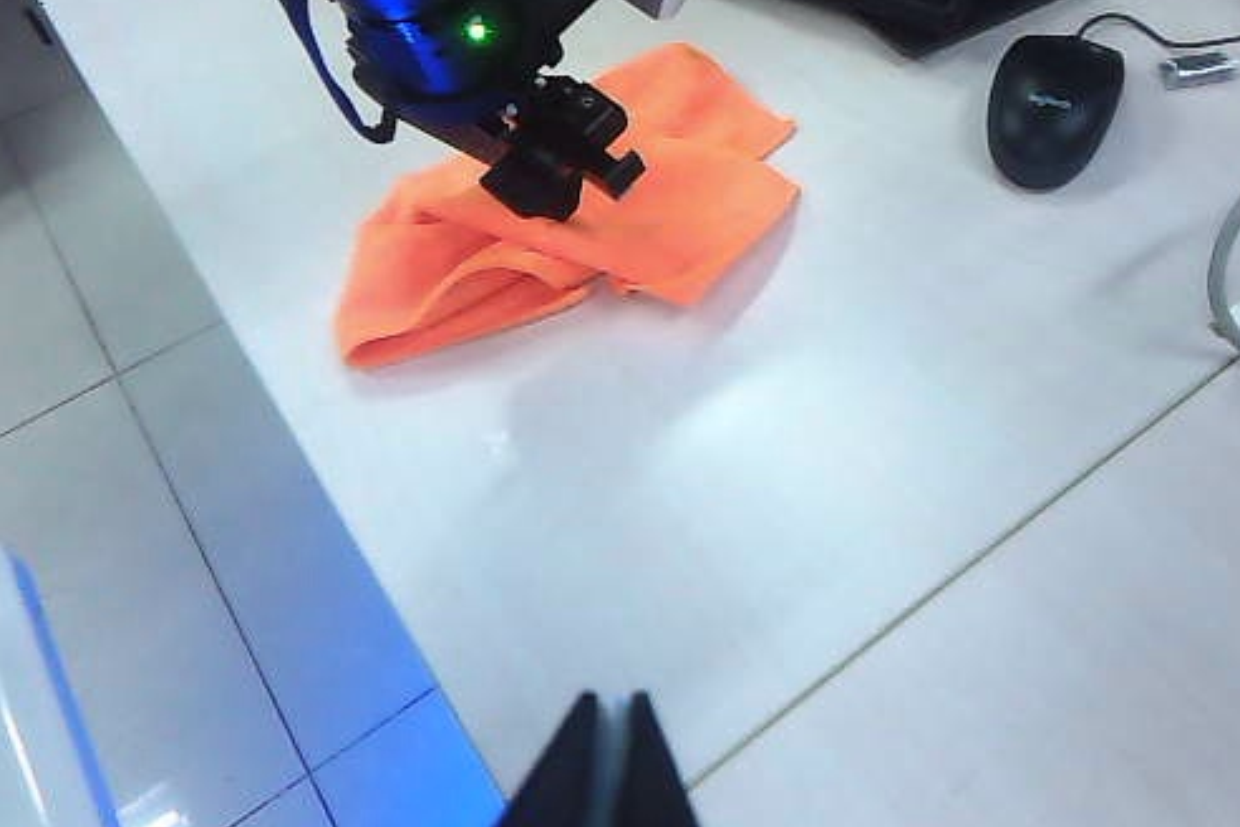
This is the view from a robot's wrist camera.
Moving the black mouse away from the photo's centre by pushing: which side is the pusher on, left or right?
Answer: left
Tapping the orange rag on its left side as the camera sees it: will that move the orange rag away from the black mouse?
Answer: no
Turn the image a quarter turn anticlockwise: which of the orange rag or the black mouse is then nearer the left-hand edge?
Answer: the black mouse
